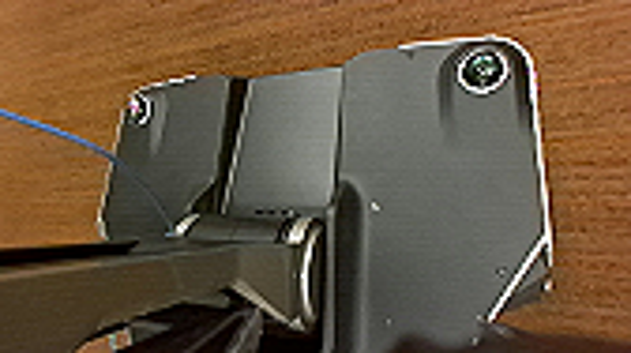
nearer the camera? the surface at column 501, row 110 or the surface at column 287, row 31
The surface at column 501, row 110
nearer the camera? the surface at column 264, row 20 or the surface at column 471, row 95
The surface at column 471, row 95
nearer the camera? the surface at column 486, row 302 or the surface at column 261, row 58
The surface at column 486, row 302
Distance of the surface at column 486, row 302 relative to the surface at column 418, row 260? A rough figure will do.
8 cm
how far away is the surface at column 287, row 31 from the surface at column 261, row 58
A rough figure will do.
8 cm
